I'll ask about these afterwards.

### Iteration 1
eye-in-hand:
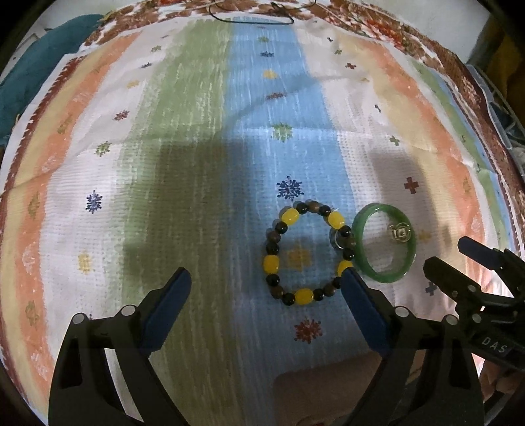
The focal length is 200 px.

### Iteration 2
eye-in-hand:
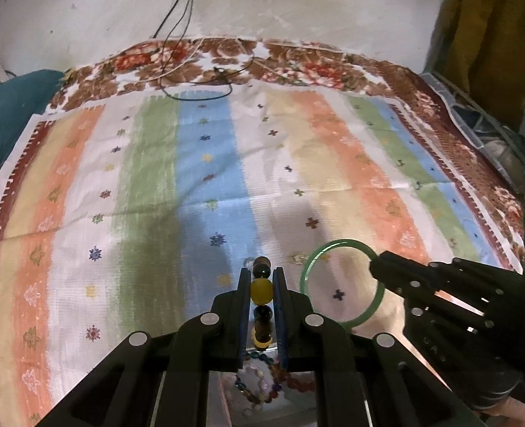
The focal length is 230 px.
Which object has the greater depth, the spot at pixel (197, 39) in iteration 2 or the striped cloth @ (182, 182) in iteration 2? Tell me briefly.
It's the spot at pixel (197, 39) in iteration 2.
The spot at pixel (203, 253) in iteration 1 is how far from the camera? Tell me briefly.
14.3 cm, roughly.
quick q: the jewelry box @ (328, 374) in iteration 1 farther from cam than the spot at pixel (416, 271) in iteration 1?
No.
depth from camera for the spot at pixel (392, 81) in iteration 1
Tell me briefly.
It's about 26.6 cm away.
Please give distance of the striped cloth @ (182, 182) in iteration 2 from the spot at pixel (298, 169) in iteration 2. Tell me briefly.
Straight line: 20.8 cm.
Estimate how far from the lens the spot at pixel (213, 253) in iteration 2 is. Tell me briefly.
That's 30.6 cm.
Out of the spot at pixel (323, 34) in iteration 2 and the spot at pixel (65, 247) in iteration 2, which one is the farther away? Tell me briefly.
The spot at pixel (323, 34) in iteration 2 is further away.
